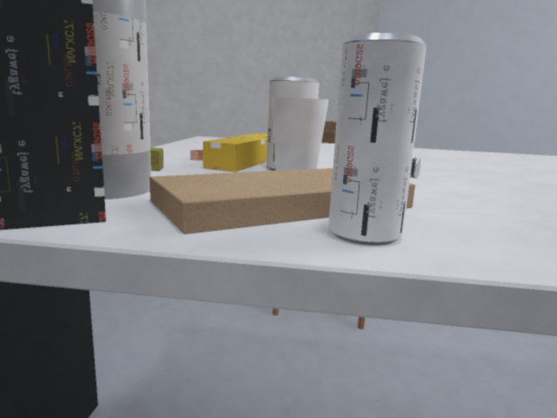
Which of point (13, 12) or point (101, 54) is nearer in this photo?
point (13, 12)

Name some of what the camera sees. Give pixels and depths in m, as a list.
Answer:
- box (235, 152): 0.535 m
- cup (298, 131): 0.459 m
- can (375, 136): 0.259 m

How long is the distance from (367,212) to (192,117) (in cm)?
269.4

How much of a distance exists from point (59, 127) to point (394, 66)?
220 millimetres

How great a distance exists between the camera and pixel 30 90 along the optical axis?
0.265m

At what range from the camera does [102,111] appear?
1.157ft

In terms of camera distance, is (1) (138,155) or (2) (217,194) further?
(1) (138,155)

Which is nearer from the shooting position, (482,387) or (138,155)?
(138,155)

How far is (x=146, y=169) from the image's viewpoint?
1.312ft

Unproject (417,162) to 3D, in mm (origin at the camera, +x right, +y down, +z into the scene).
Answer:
(160, -54, 479)

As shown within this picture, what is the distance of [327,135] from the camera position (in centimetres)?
200.8

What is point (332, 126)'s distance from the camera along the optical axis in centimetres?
199.3

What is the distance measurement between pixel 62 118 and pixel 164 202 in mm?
91

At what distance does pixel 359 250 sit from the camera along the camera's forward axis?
27.1 centimetres

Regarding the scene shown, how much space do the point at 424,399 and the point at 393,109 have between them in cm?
137.5

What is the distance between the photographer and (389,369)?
1517 mm

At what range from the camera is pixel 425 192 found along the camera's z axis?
1.523 feet

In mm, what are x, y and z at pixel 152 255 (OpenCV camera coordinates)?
(-76, 28, 251)
